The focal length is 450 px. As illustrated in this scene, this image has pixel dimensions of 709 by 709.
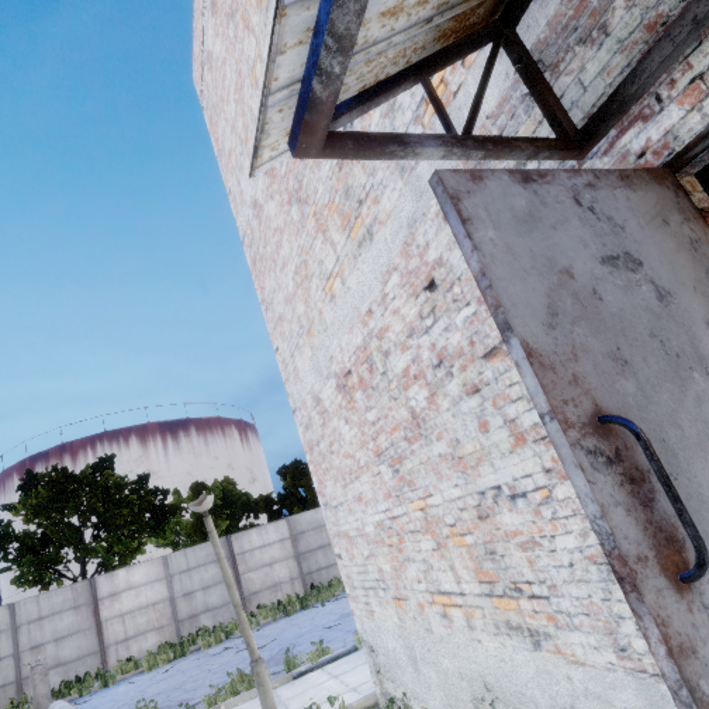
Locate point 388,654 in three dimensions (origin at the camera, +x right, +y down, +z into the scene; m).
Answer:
(0.42, 3.78, 5.44)

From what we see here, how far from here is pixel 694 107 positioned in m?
1.89

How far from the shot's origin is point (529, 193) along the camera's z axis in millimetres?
1593

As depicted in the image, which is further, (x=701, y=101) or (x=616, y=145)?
(x=616, y=145)

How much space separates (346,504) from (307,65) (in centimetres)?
533

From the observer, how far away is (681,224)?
183cm

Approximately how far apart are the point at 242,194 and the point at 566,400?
788cm

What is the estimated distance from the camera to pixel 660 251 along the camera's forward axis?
5.57ft

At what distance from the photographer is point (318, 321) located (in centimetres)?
579

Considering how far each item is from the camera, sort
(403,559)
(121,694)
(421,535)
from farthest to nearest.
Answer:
1. (121,694)
2. (403,559)
3. (421,535)

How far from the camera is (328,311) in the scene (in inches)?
215

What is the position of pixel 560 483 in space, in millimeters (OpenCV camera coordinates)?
(1223, 778, 2706)

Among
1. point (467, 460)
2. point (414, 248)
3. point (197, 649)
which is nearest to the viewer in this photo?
point (467, 460)

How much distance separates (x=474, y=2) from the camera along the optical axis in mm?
2192

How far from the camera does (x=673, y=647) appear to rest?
1.01 meters

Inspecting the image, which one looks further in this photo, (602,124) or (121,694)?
(121,694)

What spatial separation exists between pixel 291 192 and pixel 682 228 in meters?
4.86

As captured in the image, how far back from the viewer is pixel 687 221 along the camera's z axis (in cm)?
185

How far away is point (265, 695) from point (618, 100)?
6134 millimetres

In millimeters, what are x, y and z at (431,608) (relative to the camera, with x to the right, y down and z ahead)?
(745, 2508, 4312)

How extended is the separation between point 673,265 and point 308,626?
48.1ft

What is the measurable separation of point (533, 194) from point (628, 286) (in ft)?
1.42
